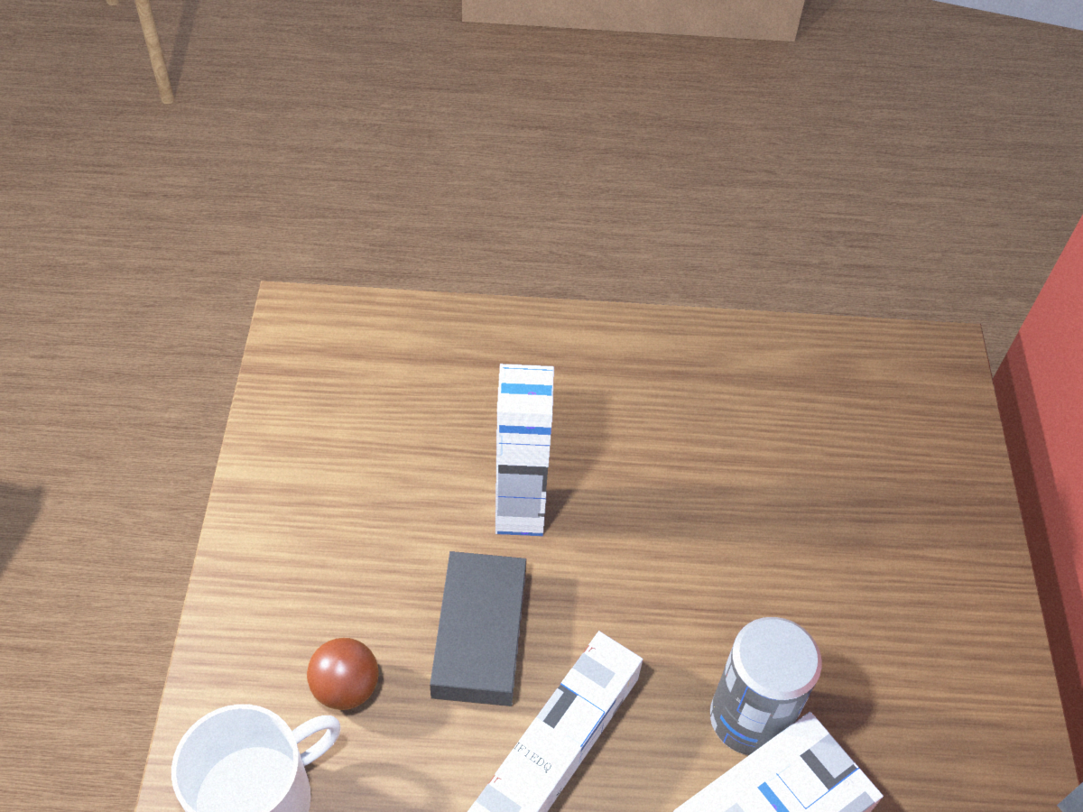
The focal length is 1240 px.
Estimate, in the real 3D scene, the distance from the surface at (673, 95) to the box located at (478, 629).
1.95 meters.
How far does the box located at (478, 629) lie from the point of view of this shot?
1.02 meters.
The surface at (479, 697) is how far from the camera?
1.00 meters.
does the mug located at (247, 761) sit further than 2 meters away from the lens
No.
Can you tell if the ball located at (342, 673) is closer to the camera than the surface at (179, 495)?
Yes.
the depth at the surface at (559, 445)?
1.17 meters.
